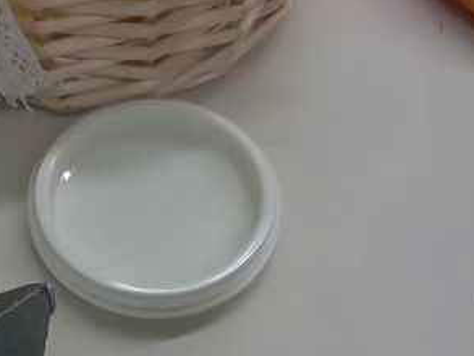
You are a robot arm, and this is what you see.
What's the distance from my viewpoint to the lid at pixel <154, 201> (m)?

0.219

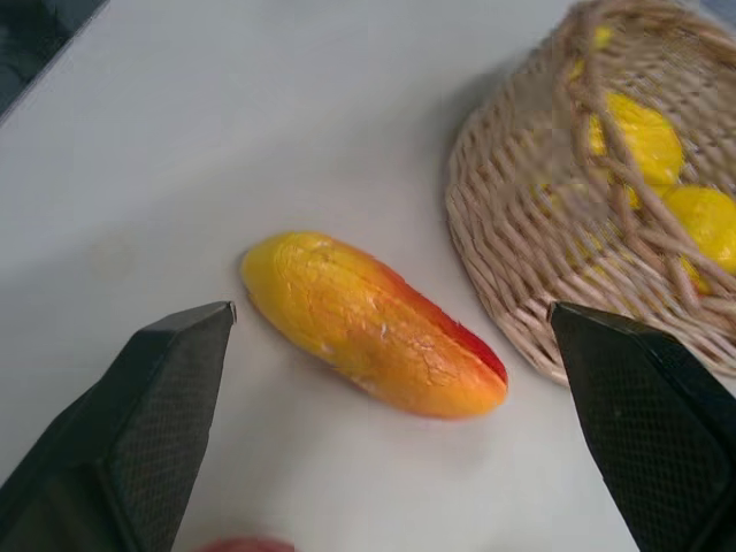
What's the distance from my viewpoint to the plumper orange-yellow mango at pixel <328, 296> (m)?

0.157

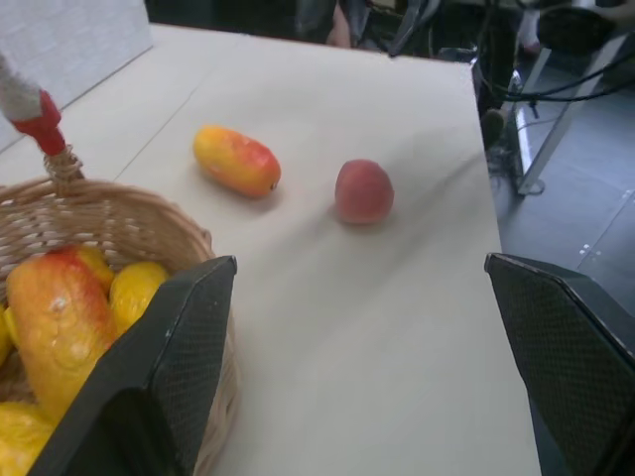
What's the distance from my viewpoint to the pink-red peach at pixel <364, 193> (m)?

0.341

